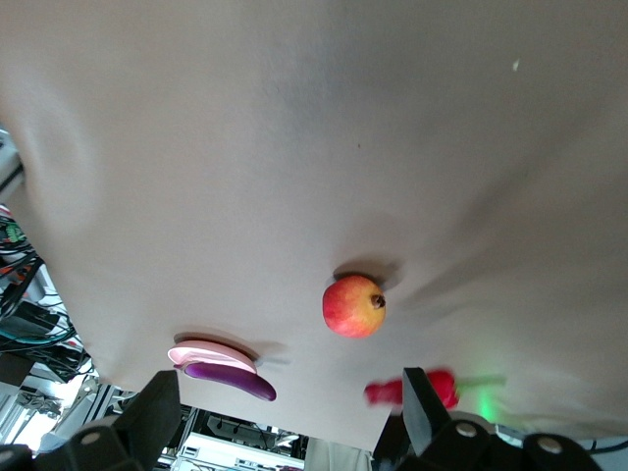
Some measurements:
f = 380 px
Which is nearer to us in this shot, the point at 216,268 or the point at 210,53?
the point at 210,53
Which is nearer to us in this shot, the point at 146,359 or the point at 468,427?
the point at 468,427
Which is nearer to us in this shot, the point at 575,281 or the point at 189,113?
the point at 189,113
Checking: how far is the point at 605,147 from my camera right now?
27.9 cm
